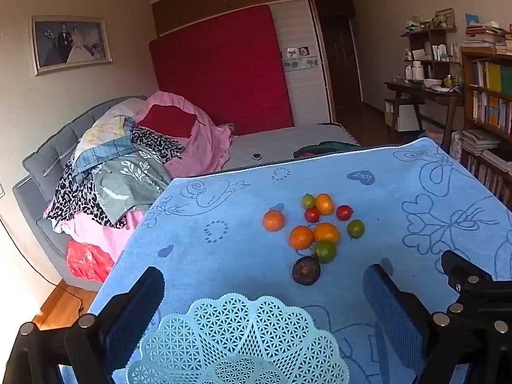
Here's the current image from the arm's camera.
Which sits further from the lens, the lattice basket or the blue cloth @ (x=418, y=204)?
the blue cloth

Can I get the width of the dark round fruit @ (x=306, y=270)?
roughly 0.040 m

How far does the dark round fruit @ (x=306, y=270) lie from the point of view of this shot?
roughly 0.327 m

